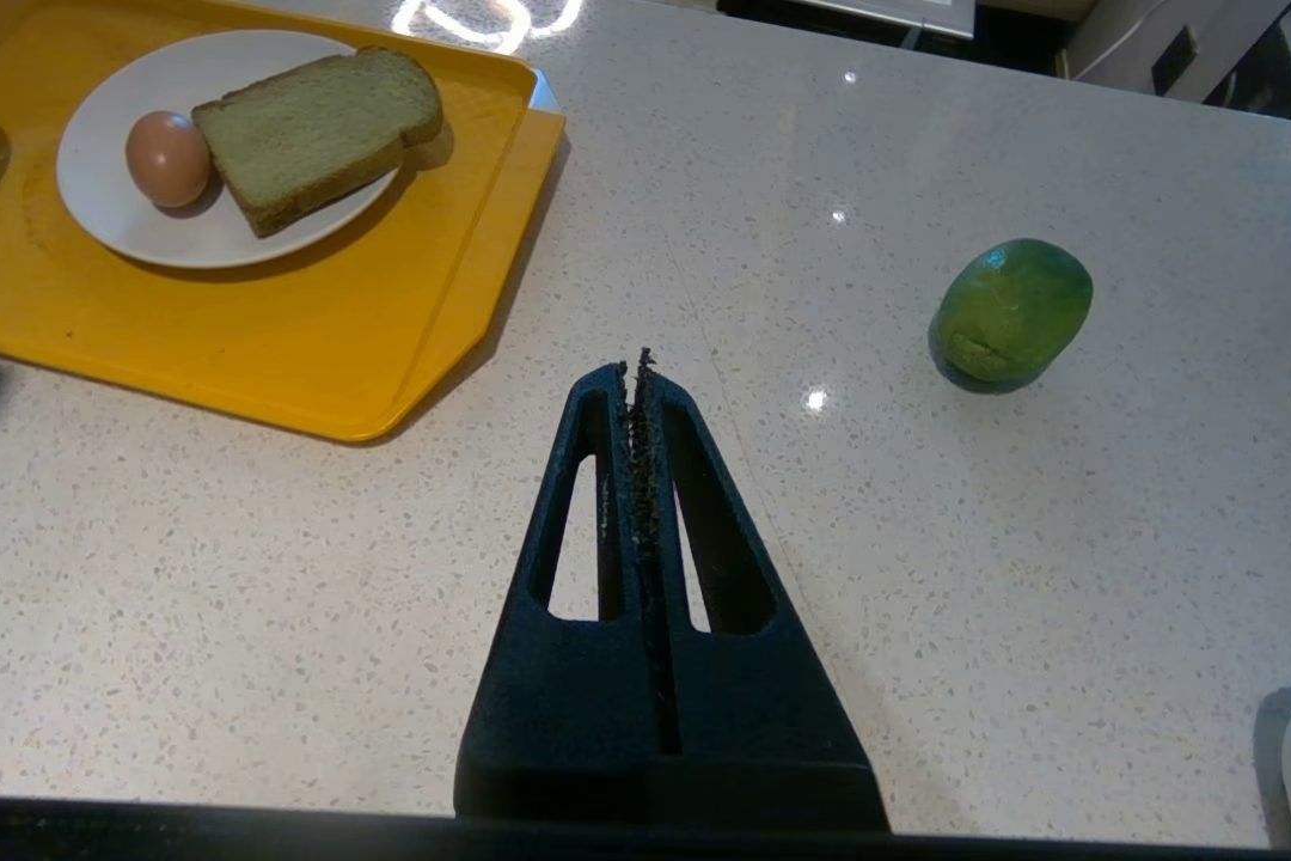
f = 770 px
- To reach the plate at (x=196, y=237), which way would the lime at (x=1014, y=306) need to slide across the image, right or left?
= left
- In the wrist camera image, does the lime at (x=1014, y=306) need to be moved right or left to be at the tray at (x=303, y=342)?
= left
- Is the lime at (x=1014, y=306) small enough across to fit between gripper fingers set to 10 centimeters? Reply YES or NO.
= YES
